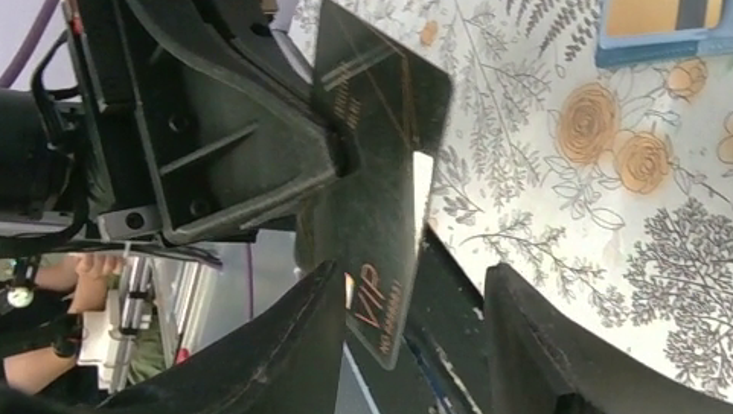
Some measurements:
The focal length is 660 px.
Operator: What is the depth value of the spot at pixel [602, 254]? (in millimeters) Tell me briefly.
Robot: Seen from the camera, the spot at pixel [602, 254] lies at a depth of 291 millimeters.
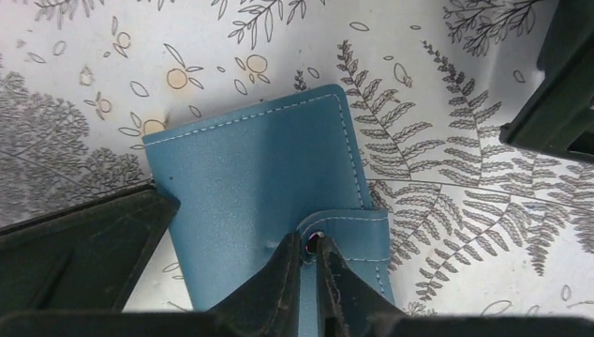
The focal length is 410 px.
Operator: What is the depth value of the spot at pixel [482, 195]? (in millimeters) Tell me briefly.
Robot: Seen from the camera, the spot at pixel [482, 195] lies at a depth of 148 millimeters.
